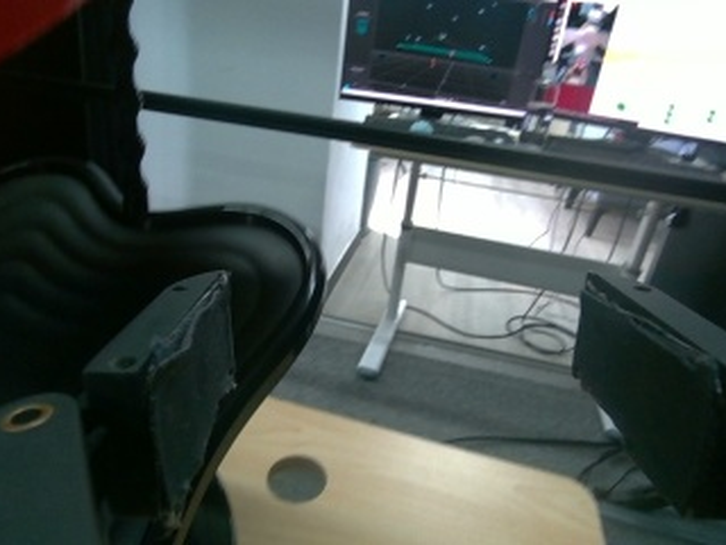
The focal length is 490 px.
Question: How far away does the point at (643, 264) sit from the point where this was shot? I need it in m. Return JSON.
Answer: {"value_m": 1.709}

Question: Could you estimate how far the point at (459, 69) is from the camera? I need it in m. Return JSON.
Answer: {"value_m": 1.492}

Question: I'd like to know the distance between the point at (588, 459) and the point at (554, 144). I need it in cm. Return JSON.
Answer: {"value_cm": 89.3}

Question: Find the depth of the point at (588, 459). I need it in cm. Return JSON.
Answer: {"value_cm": 134.9}

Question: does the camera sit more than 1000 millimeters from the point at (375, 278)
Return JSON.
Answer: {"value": true}

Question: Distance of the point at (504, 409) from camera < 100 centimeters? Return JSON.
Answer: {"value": false}

